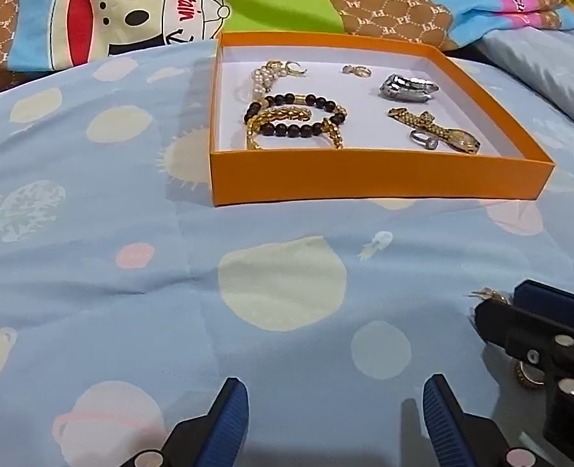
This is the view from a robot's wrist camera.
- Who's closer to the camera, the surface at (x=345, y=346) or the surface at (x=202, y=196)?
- the surface at (x=345, y=346)
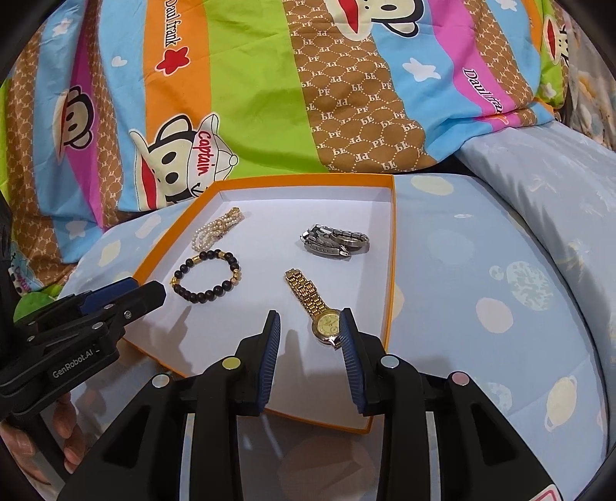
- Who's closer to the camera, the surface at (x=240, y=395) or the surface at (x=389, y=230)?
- the surface at (x=240, y=395)
